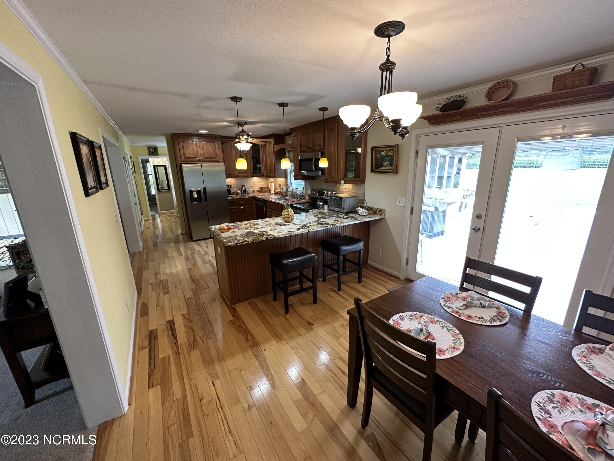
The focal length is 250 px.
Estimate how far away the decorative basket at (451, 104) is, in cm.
271.5
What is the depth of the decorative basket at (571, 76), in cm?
194.8
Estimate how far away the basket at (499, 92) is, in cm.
236.9
